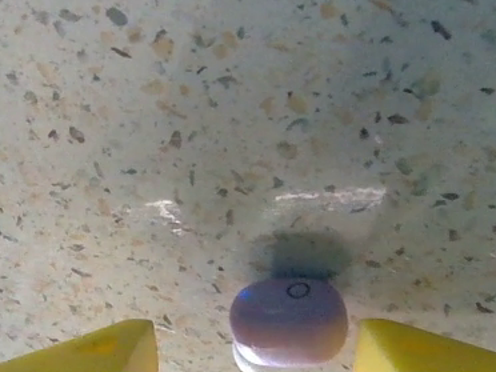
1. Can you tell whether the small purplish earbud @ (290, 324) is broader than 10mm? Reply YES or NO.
YES
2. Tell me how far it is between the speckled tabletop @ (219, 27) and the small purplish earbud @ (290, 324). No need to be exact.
Just about 50mm.
